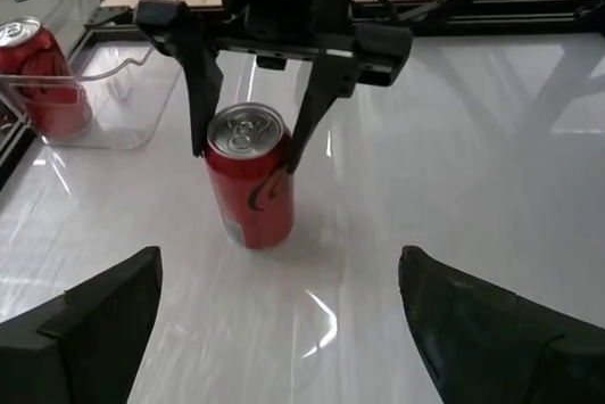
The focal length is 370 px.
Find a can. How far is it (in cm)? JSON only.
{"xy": [249, 135], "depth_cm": 25.8}
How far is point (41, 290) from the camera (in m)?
0.336
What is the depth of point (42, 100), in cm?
39.1
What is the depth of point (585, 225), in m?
0.330
